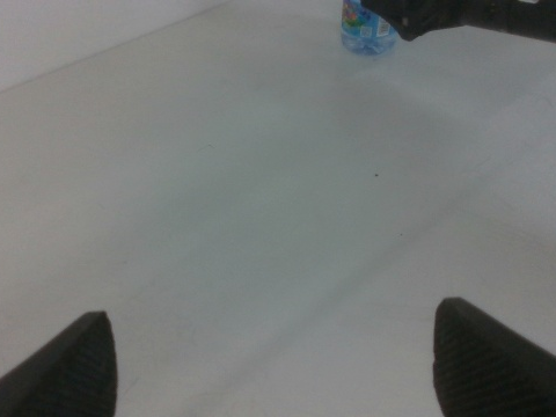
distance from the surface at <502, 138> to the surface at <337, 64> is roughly 20.2 centimeters
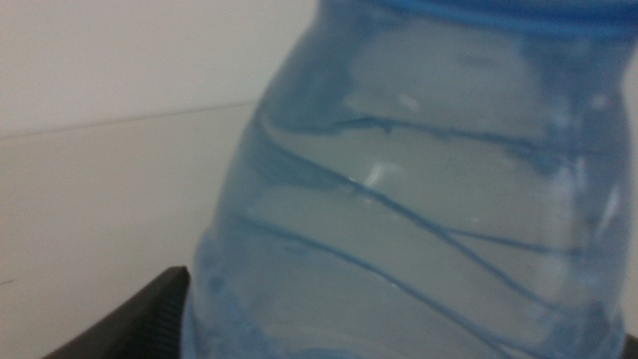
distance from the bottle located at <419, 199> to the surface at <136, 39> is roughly 20.2 centimeters
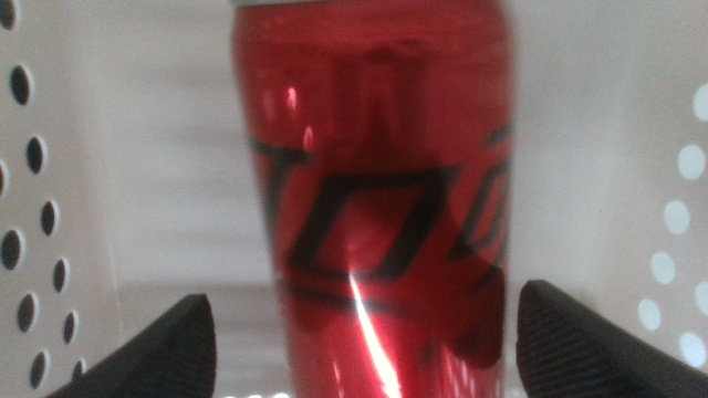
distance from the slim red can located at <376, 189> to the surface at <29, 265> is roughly 9.9 centimeters
